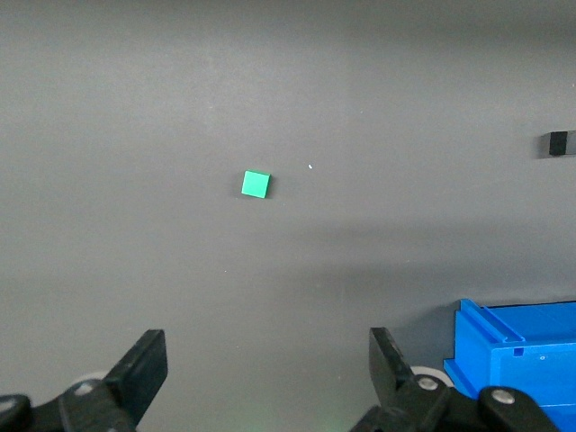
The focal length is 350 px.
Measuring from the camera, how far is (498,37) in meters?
0.515

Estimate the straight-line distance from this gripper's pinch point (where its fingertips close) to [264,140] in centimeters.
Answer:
42.6

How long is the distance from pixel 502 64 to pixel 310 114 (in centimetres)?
29.9

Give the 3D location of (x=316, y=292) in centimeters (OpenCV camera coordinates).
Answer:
(4.4, 12.5, 59.7)

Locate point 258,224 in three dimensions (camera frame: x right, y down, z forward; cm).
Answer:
(-5.3, 0.8, 57.3)

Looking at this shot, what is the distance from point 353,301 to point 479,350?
20.0 cm

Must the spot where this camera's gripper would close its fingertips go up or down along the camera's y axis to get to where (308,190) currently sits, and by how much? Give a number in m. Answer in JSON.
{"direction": "up", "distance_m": 0.110}

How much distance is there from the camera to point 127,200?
56.5cm

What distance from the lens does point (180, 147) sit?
54.8 cm

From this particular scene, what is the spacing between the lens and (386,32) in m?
0.514

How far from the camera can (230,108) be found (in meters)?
0.537

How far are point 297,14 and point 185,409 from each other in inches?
27.53

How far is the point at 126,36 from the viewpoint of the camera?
51.6 cm

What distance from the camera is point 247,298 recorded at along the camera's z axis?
59.9 centimetres

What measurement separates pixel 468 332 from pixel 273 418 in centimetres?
38.2

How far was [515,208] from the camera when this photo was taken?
56.7 centimetres

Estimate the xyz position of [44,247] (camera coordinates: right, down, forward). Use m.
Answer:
(-0.414, 0.046, 0.581)

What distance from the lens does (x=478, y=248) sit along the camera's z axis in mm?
581

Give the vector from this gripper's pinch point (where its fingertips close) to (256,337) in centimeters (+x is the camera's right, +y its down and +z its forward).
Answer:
(-5.1, 14.4, 45.0)

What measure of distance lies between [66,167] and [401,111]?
21.20 inches

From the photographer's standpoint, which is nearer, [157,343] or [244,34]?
[157,343]

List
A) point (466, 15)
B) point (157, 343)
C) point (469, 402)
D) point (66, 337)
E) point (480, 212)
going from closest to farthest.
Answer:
1. point (469, 402)
2. point (157, 343)
3. point (466, 15)
4. point (480, 212)
5. point (66, 337)

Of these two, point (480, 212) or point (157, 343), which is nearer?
point (157, 343)

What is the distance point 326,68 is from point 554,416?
0.719 metres

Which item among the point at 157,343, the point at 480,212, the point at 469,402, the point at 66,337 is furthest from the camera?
the point at 66,337

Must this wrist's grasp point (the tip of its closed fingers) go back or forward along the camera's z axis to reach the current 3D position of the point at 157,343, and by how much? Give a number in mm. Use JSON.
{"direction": "back", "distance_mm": 22}

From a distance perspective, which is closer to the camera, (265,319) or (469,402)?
(469,402)
